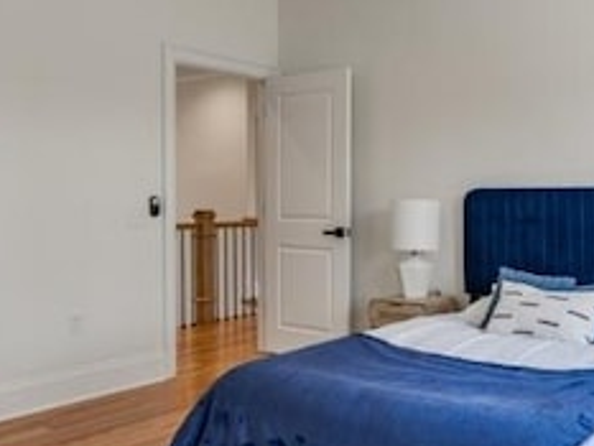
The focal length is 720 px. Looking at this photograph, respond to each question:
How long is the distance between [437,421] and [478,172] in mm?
2538

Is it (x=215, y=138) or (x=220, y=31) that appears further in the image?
(x=215, y=138)

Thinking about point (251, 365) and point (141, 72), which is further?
point (141, 72)

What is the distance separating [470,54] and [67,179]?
2.53 metres

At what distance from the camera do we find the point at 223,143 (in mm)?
8722

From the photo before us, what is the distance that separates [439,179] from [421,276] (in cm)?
65

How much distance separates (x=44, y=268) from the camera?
4.45 metres

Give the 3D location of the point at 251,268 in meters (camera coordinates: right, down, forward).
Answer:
(-0.42, 0.48, 7.80)

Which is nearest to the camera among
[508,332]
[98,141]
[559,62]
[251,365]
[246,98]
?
[251,365]

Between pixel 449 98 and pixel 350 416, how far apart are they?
2.78 meters

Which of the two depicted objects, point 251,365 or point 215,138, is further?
point 215,138

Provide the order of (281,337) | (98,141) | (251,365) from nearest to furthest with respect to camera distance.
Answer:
(251,365) < (98,141) < (281,337)

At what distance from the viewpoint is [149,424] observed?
407 cm

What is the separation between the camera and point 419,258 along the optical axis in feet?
14.7

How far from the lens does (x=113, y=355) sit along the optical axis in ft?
15.6

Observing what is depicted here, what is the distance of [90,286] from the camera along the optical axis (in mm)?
4656

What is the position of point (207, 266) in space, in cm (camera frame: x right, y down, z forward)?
(-79, 41, 724)

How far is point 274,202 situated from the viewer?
5516 millimetres

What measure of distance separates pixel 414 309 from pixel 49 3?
2.74 meters

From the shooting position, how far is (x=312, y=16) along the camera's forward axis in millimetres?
5344

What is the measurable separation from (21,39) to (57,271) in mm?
1313

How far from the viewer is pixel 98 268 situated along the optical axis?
469 cm

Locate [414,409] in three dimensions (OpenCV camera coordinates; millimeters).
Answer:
(370, 571, 2179)
